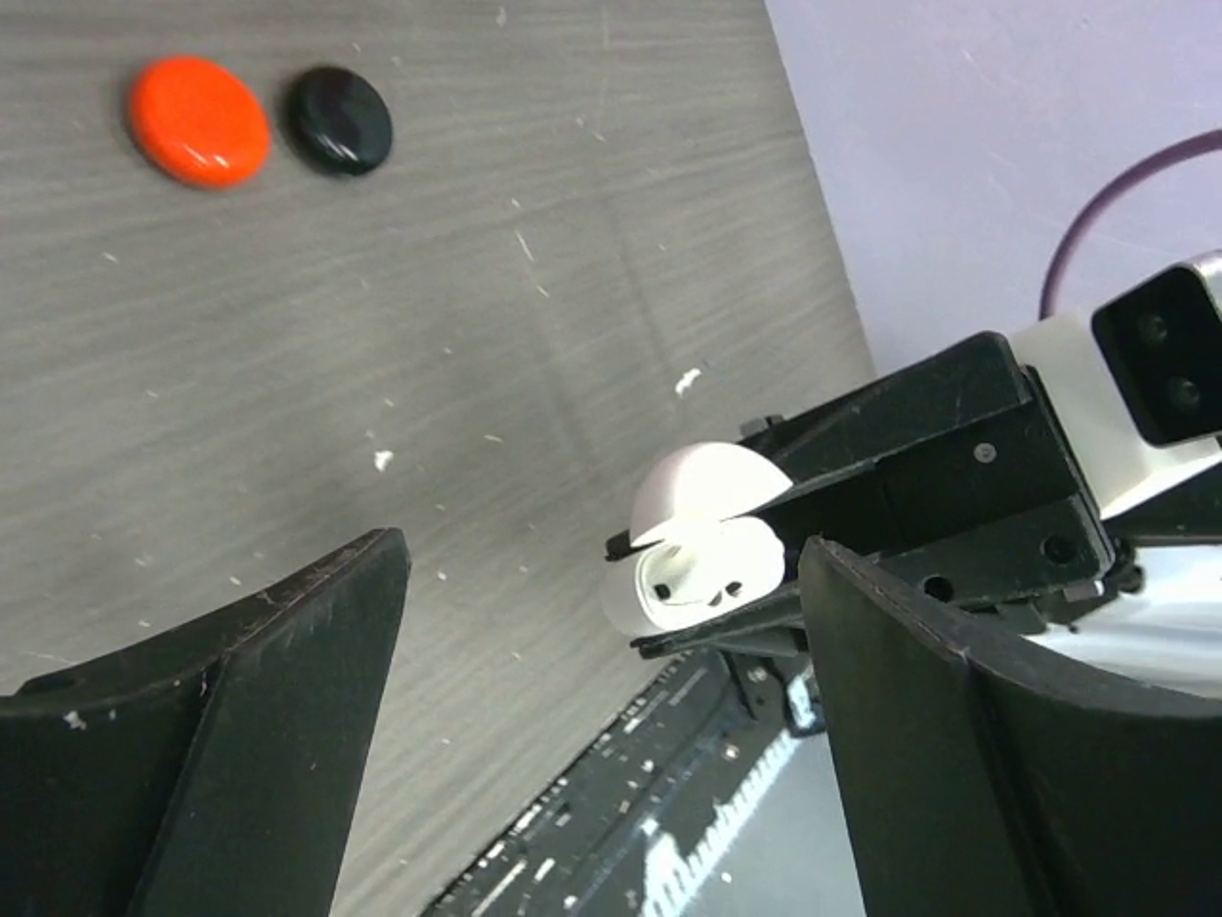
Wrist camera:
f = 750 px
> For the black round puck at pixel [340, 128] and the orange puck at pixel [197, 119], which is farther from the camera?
The black round puck.
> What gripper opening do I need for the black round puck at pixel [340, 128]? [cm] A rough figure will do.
5 centimeters.
